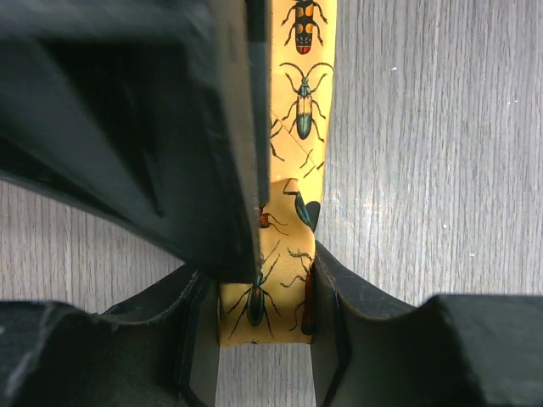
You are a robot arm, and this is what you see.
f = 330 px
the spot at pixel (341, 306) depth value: 0.08m
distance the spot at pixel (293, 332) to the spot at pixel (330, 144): 0.08m
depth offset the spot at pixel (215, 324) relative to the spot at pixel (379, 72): -0.04m
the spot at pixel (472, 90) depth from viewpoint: 0.15m
